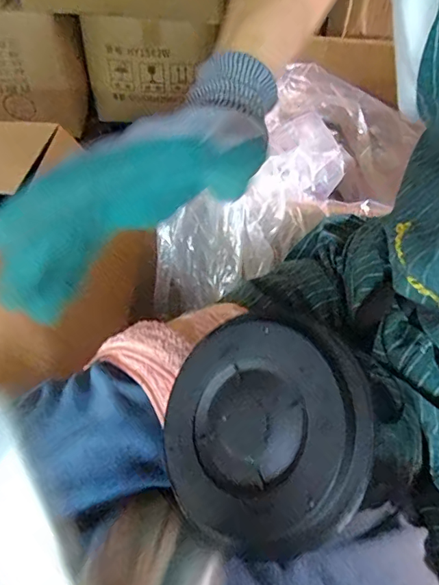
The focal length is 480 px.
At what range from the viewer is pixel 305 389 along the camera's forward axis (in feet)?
0.795

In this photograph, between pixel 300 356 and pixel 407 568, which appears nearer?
pixel 300 356

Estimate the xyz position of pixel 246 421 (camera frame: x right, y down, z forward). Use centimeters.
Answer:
(1.4, 6.8, 25.6)

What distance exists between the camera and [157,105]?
1.706 m

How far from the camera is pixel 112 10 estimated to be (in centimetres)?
141.3

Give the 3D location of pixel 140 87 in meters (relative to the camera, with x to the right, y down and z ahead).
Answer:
(-0.268, -0.701, 1.655)

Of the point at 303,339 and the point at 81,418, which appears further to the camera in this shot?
the point at 81,418

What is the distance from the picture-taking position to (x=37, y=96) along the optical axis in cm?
159.0

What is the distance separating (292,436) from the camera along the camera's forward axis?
0.239 m

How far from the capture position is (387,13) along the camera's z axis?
2.727ft

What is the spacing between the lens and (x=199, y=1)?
1.373 metres

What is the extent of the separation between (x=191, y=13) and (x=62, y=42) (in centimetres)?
41.4

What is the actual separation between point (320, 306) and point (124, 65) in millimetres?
1440

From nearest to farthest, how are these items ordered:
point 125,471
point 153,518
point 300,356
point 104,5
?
1. point 153,518
2. point 300,356
3. point 125,471
4. point 104,5

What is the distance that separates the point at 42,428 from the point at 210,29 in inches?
57.18

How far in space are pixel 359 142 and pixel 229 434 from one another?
2.465 ft

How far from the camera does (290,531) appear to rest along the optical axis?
0.728ft

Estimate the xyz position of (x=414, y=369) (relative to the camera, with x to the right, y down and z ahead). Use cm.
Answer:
(13.9, 5.5, 34.1)

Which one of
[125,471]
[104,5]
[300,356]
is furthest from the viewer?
[104,5]

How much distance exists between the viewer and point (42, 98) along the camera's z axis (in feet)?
5.247

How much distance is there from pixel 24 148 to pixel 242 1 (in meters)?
0.595

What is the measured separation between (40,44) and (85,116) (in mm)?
276

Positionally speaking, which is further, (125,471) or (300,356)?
(125,471)
